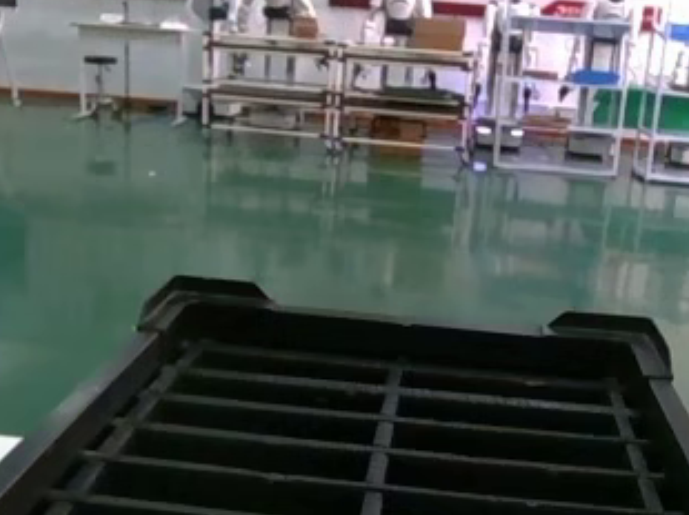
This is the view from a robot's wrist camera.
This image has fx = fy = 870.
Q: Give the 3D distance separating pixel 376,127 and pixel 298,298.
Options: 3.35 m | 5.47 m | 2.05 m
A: 3.35 m
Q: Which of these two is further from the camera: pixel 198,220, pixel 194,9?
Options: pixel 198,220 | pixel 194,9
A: pixel 194,9
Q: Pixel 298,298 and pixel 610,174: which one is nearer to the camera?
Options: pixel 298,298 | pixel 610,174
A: pixel 298,298
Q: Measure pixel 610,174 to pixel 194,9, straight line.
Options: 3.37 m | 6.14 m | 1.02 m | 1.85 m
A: 3.37 m
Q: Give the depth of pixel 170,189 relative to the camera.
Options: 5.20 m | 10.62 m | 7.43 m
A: 5.20 m
